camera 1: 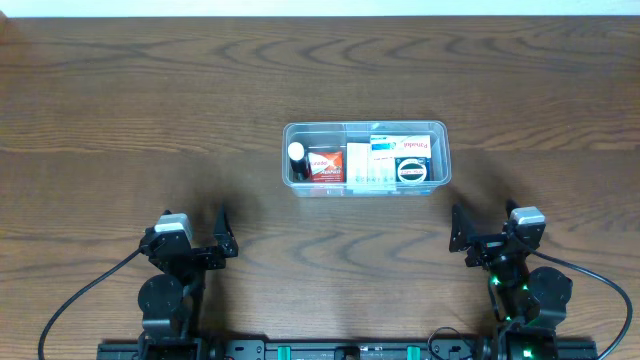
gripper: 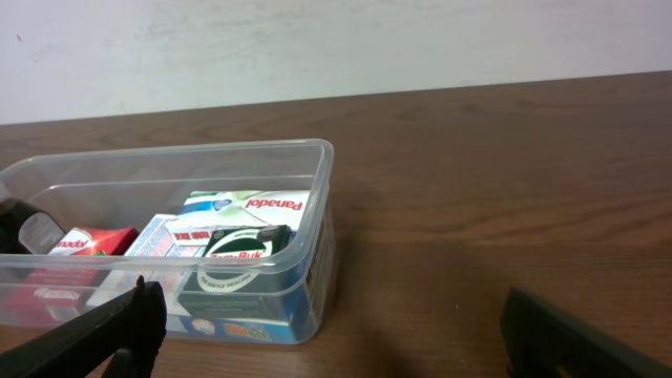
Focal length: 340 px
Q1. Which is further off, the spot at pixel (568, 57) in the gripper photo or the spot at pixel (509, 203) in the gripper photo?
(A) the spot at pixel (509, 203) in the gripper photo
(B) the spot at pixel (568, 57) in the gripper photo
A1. B

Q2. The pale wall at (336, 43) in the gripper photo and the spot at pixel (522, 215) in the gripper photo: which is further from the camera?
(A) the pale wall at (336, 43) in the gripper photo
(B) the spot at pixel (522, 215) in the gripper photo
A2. A

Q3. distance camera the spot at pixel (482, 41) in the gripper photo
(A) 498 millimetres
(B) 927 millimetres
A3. A

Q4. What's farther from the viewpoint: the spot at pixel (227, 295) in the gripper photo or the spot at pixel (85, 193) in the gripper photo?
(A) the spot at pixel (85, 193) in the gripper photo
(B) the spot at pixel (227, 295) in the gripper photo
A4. A

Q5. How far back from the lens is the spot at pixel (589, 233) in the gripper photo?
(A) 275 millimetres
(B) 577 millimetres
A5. A

